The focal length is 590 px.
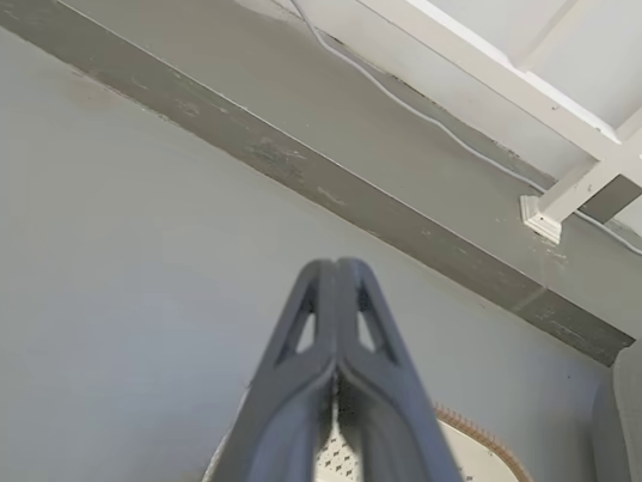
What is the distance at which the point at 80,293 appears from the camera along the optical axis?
557mm

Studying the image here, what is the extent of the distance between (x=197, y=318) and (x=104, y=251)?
4.67 inches

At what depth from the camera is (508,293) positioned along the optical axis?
856 mm

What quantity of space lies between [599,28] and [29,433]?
0.991 meters

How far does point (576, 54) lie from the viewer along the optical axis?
99.1 centimetres

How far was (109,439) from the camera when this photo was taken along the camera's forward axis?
49.2cm

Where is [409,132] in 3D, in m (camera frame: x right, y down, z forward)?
(0.139, -0.172, 0.915)

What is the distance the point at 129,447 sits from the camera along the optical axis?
1.623ft

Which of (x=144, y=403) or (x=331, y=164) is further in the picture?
(x=331, y=164)

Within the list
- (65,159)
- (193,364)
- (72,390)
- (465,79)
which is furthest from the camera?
(465,79)

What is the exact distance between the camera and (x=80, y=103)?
704 mm

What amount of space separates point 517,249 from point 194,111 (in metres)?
0.500

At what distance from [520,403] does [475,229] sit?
9.71 inches

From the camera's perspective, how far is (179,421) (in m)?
0.531

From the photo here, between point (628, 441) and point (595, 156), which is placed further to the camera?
point (595, 156)

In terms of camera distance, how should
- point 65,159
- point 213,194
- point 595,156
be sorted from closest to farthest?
point 65,159 → point 213,194 → point 595,156

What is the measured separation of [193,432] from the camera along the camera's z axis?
0.531 m

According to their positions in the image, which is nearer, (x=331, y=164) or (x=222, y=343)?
(x=222, y=343)

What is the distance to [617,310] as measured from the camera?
902 millimetres

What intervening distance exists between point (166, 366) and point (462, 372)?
0.387m

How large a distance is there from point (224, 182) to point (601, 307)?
595 mm

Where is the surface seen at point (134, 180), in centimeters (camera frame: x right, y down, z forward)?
(-21.7, -7.2, 67.3)

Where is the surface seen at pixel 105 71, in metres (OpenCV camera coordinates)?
(-0.271, -0.215, 0.727)
